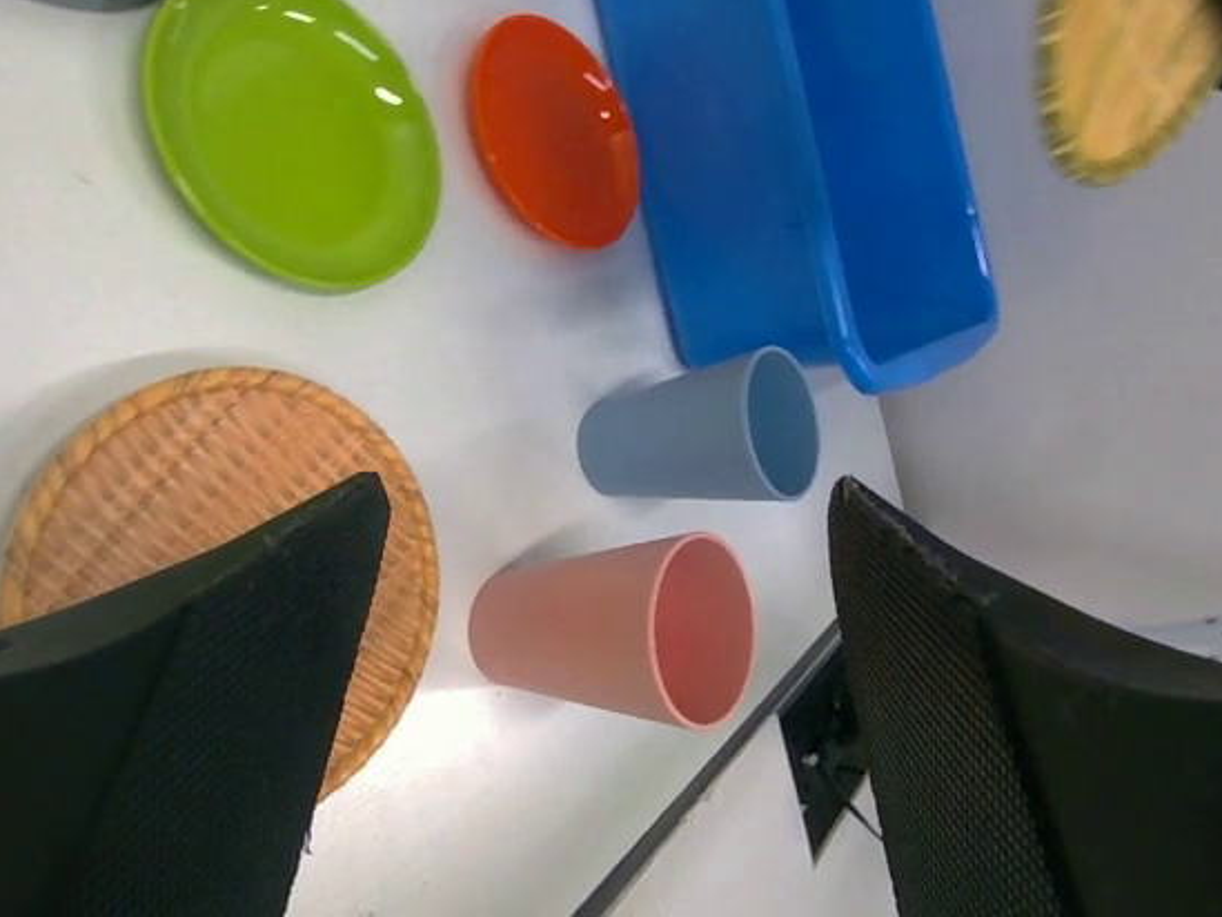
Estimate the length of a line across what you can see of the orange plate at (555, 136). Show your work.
Actual size ≈ 14.8 cm
Edges: (503, 20), (603, 245)
Apparent size = √((603 − 503)² + (245 − 20)²) = 246 px
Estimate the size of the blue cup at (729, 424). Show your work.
Actual size ≈ 14.1 cm
Edges: (582, 424), (815, 424)
Apparent size = 815 − 582 = 233 px
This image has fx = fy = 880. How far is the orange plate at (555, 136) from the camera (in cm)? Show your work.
Distance = focal length × actual size / apparent size = 880 × 14.8 / 246 = 52.9 cm
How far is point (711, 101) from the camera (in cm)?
56.7
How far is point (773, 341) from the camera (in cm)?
57.2
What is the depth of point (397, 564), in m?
0.401
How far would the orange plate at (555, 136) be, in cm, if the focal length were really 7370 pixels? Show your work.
Distance = focal length × actual size / apparent size = 7370 × 14.8 / 246 = 443.4 cm
